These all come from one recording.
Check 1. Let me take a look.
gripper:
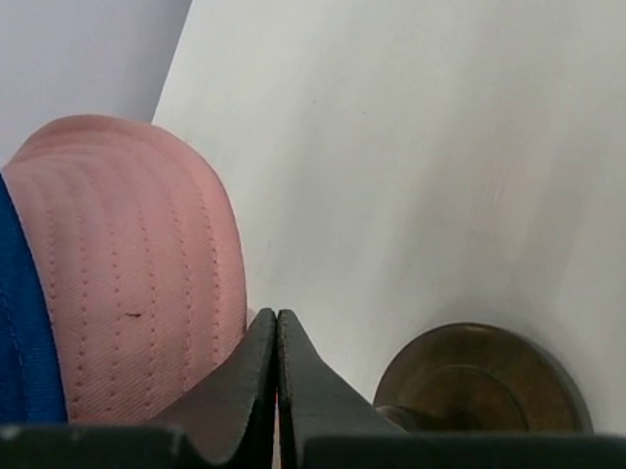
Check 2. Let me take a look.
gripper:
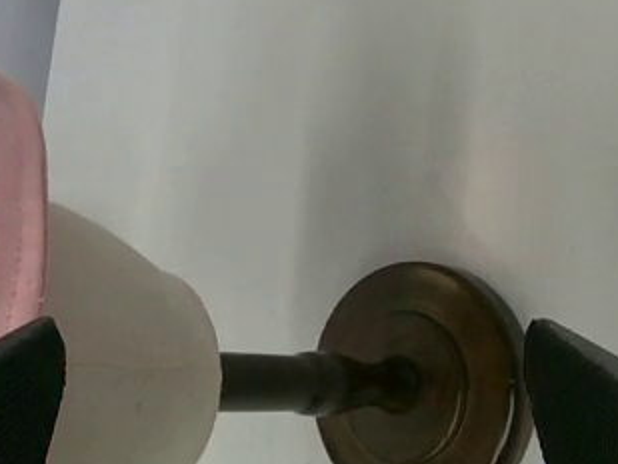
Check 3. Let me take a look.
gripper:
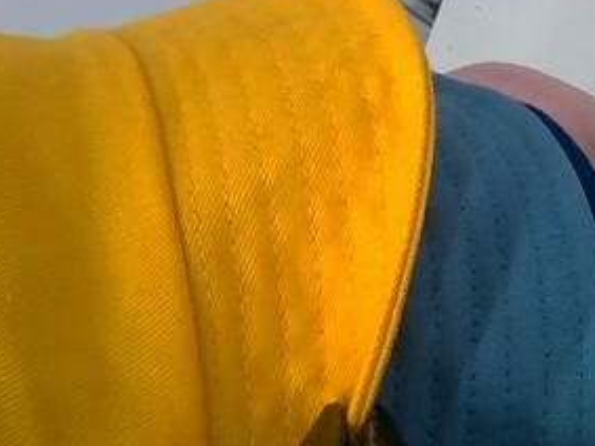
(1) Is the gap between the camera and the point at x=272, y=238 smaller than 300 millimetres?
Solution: yes
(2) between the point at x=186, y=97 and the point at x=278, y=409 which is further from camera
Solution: the point at x=186, y=97
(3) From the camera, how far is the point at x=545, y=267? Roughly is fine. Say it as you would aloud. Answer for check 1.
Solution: four hundred fourteen millimetres
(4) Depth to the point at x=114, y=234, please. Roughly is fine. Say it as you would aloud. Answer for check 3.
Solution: one hundred fifty-seven millimetres
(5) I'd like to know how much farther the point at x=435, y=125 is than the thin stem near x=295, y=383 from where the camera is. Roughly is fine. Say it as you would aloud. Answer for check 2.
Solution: eighty-eight millimetres
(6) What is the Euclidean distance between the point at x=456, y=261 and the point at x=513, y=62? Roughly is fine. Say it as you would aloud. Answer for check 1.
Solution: one hundred fifty-eight millimetres
